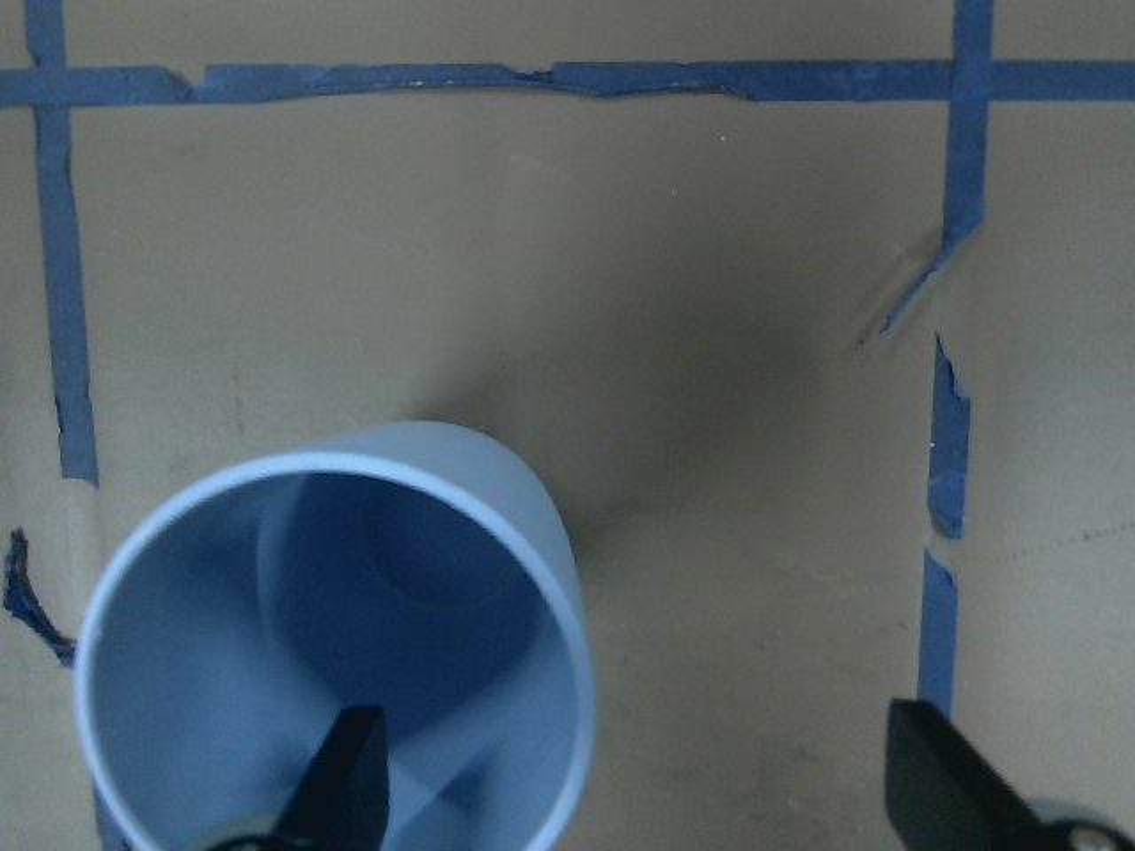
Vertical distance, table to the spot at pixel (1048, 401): 0 mm
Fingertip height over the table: 68 mm
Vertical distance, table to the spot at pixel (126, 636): 95 mm
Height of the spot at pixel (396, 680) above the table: 33 mm
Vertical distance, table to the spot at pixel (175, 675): 84 mm
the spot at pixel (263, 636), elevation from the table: 55 mm
